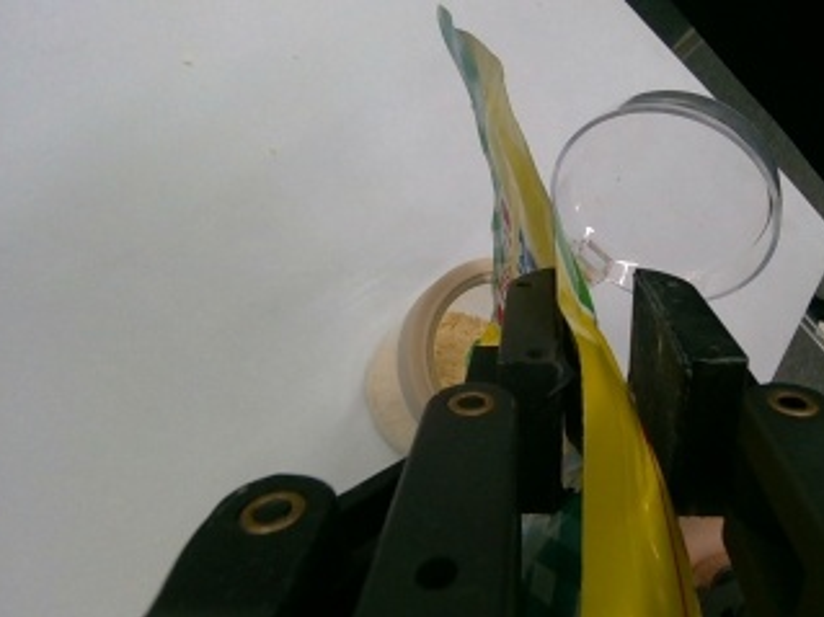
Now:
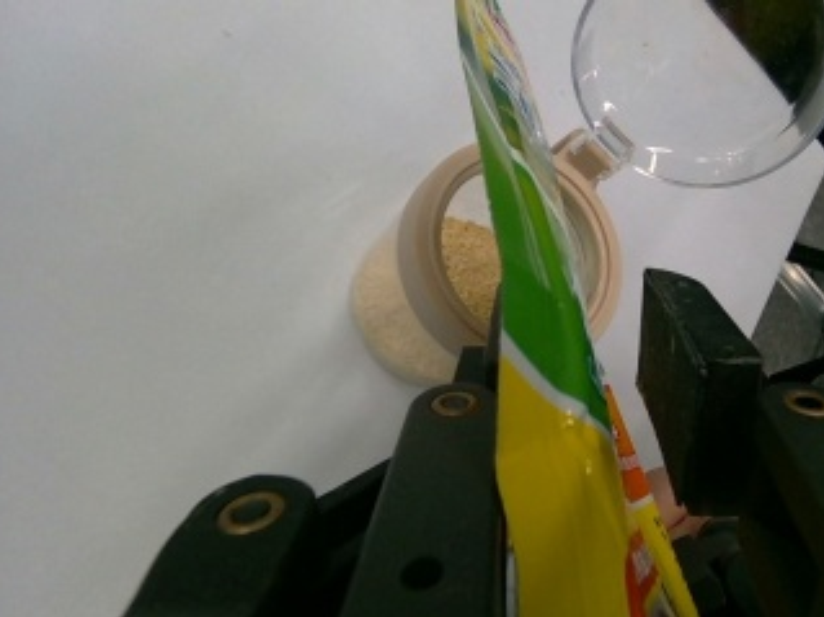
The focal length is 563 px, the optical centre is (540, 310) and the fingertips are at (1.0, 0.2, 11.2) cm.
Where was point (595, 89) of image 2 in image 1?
[577, 218]
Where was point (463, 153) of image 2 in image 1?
[469, 266]
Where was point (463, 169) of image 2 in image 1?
[466, 279]
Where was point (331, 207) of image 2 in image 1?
[352, 300]
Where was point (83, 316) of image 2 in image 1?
[130, 398]
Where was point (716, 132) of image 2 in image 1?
[684, 253]
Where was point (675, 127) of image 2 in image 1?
[650, 246]
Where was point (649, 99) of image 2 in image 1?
[625, 223]
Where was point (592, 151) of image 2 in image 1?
[578, 264]
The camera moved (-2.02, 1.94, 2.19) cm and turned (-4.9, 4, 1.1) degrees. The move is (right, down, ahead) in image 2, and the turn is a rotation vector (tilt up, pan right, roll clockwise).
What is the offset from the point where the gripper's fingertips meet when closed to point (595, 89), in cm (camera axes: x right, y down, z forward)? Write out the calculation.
In image 1: (577, 218)
Lens distortion: small
Corrected for the turn = (577, 218) rotated by (4.9, -4, -1.1) degrees = (536, 168)
Parallax in y = 168 - 89 = 79 px
Pixels from centre = 168 - 310 = -142 px
Depth = (focal length * move down - pixels from centre * move ahead) / parallax = (563 * 1.94 - (-142) * 2.19) / 79 = (1092.22 - (-310.98)) / 79 = 1403.2 / 79 = 17.8 cm
Right of the camera = (x - centre x) * depth / focal length = (595 - 540) * 17.8 / 563 = 1.7 cm
Down from the camera = (y - centre y) * depth / focal length = (89 - 310) * 17.8 / 563 = -7.0 cm
From the fingertips = (right, down, depth) - fingertips = (1.7, -7.0, 17.8) - (1.0, 0.2, 11.2) = (0.7, -7.2, 6.6) cm
Between the fingers? no
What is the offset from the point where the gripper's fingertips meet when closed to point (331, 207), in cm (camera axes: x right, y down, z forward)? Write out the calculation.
In image 1: (352, 300)
Lens distortion: small
Corrected for the turn = (352, 300) rotated by (4.9, -4, -1.1) degrees = (305, 255)
Parallax in y = 255 - 207 = 48 px
Pixels from centre = 255 - 310 = -55 px
Depth = (focal length * move down - pixels from centre * move ahead) / parallax = (563 * 1.94 - (-55) * 2.19) / 48 = (1092.22 - (-120.45)) / 48 = 1212.67 / 48 = 25.3 cm
Right of the camera = (x - centre x) * depth / focal length = (331 - 540) * 25.3 / 563 = -9.4 cm
Down from the camera = (y - centre y) * depth / focal length = (207 - 310) * 25.3 / 563 = -4.6 cm
From the fingertips = (right, down, depth) - fingertips = (-9.4, -4.6, 25.3) - (1.0, 0.2, 11.2) = (-10.4, -4.8, 14.1) cm
Between the fingers? no
